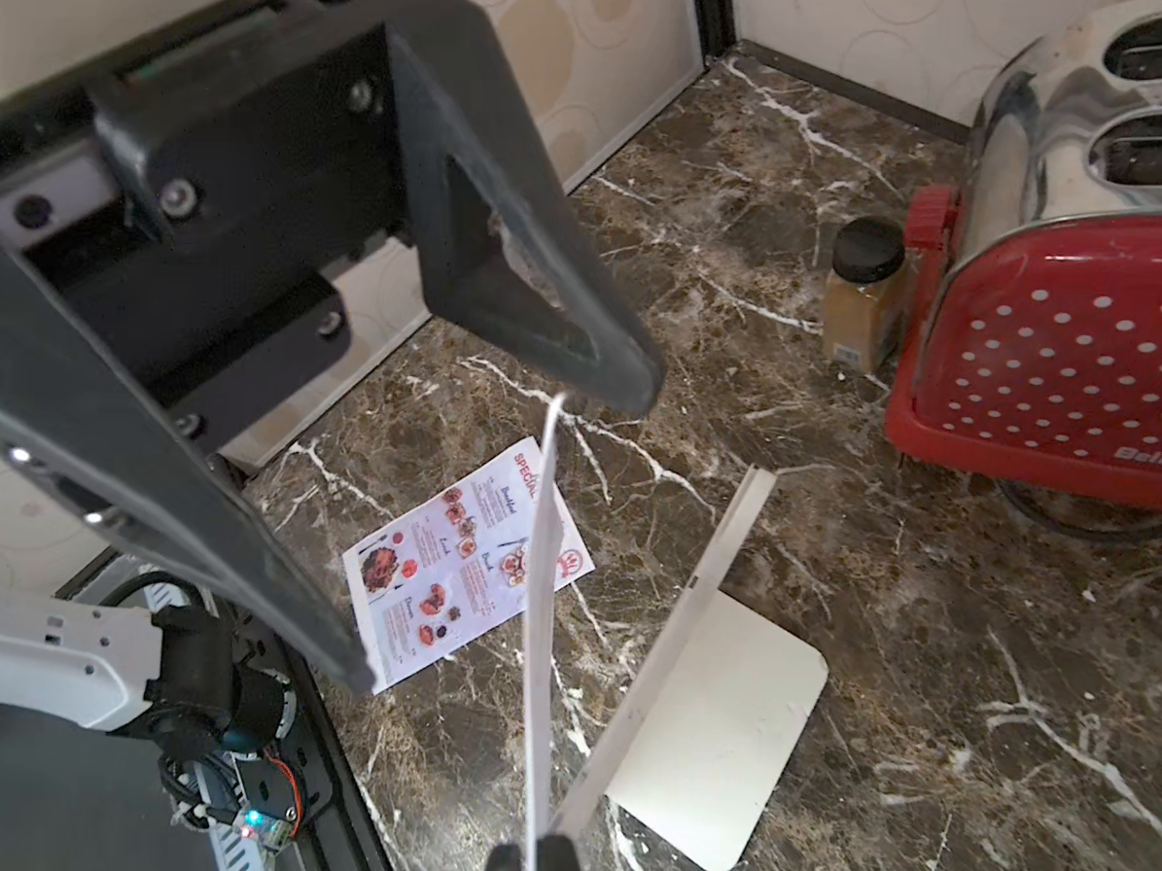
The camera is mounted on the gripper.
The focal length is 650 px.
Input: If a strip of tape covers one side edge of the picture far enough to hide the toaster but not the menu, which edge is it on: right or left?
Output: Right.
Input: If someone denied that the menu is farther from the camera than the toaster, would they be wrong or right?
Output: Wrong.
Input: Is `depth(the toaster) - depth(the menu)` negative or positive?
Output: Negative.
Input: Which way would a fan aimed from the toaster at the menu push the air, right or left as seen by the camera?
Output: Left.
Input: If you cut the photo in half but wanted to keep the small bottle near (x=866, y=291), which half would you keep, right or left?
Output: Right.
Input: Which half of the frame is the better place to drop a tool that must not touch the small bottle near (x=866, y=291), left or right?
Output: Left.
